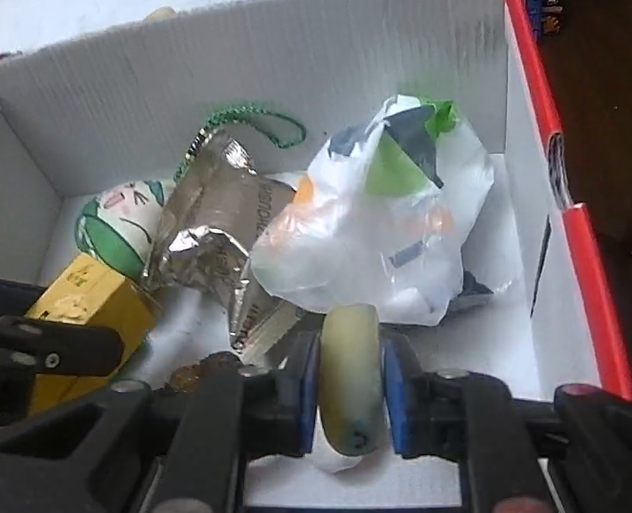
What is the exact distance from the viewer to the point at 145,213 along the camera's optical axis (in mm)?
268

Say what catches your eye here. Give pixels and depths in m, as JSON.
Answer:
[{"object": "pale yellowish cylinder", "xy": [352, 375], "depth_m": 0.132}, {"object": "box", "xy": [244, 25], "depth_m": 0.244}, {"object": "carton", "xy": [92, 297], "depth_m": 0.205}]

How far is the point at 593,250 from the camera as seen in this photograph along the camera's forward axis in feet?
0.450

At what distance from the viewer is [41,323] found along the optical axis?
16.5 cm

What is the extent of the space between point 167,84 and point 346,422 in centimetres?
20.5

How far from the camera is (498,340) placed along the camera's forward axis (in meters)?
0.239

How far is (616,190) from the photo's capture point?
1.114 m

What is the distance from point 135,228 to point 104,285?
60 mm

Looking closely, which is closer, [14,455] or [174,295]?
[14,455]

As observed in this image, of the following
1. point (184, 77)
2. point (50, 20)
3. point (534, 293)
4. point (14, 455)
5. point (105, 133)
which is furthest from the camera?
point (50, 20)

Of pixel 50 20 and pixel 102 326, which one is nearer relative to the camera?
pixel 102 326

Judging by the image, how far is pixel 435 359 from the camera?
0.787ft

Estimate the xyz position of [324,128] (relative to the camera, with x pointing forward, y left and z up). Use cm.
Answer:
(29.0, -0.4, 6.5)

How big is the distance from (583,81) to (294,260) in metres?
1.372

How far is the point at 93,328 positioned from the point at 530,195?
16.7 cm

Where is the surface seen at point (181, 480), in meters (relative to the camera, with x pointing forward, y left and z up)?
(0.065, 0.017, -0.027)

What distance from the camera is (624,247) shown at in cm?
60.7

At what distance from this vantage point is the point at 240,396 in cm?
9.1
